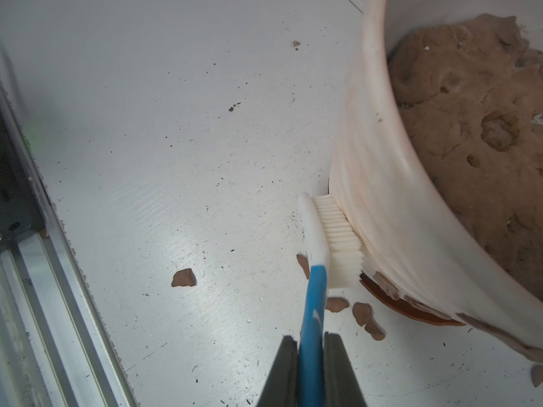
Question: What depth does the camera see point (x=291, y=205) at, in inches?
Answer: 9.6 inches

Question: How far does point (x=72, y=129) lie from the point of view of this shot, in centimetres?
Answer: 28.0 centimetres

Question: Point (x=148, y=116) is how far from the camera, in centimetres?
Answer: 27.8 centimetres

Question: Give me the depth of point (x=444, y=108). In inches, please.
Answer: 4.5 inches

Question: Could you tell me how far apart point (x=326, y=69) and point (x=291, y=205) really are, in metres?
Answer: 0.166 metres

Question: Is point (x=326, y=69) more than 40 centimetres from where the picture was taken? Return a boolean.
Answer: false

